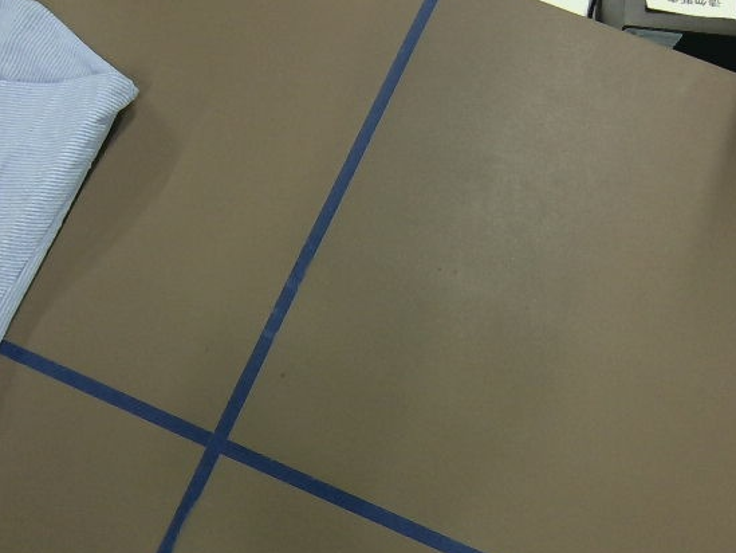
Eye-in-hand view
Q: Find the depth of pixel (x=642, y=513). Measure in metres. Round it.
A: 0.39 metres
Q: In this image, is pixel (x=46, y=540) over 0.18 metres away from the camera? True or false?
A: true
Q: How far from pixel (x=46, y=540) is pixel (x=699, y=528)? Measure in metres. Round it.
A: 0.42 metres
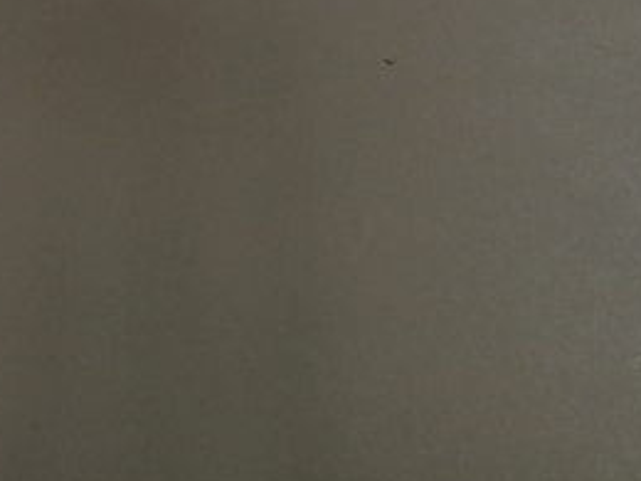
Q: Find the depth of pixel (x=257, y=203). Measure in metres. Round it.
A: 0.35 metres
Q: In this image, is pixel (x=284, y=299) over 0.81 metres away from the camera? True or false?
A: false
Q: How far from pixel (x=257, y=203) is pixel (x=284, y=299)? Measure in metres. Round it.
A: 0.04 metres
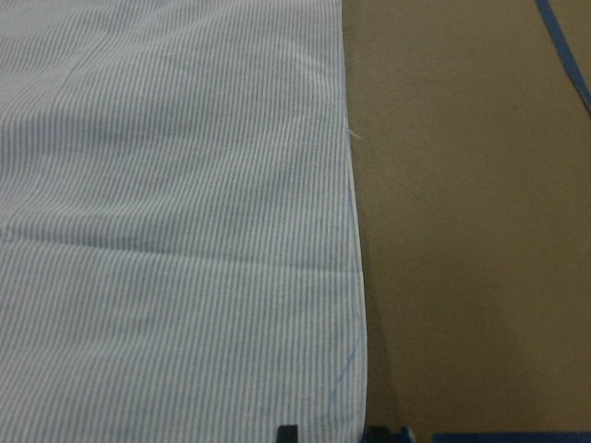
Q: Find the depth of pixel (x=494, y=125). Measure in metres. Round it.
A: 0.24 metres
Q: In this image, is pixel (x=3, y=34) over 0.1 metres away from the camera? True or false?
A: true
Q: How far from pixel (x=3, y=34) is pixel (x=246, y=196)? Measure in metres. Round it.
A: 0.19 metres
